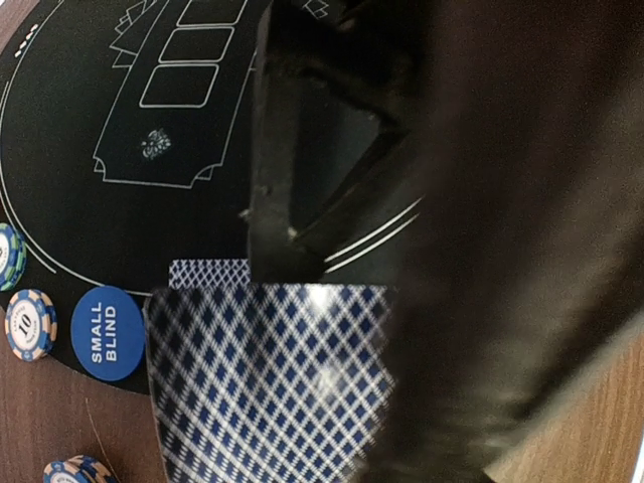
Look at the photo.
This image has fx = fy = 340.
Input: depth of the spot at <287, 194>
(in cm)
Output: 8.5 centimetres
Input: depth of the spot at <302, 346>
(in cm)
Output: 5.7 centimetres
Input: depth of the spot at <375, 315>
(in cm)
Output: 6.2 centimetres
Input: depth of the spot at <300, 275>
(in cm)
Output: 9.6 centimetres
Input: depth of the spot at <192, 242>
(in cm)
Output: 15.6 centimetres
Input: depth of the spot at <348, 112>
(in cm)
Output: 17.3 centimetres
